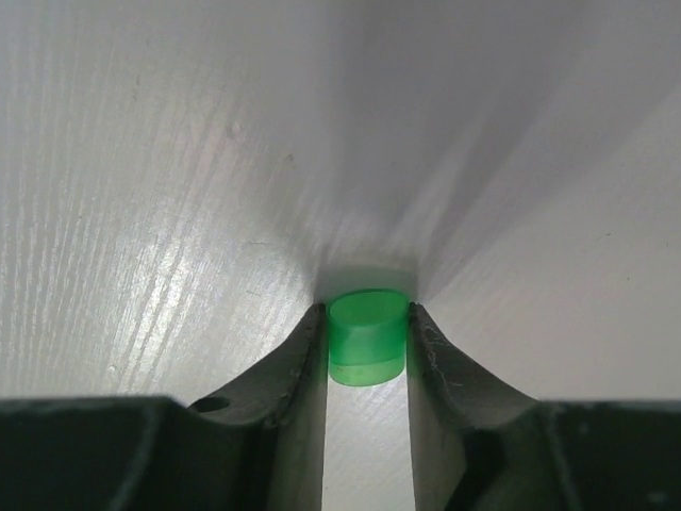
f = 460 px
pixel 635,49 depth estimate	0.098 m
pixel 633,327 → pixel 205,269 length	0.157 m
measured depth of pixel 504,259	0.140 m
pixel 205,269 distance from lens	0.136 m
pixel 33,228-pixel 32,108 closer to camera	pixel 32,108
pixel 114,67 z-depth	0.097 m
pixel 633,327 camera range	0.167 m
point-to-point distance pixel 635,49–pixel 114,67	0.113 m
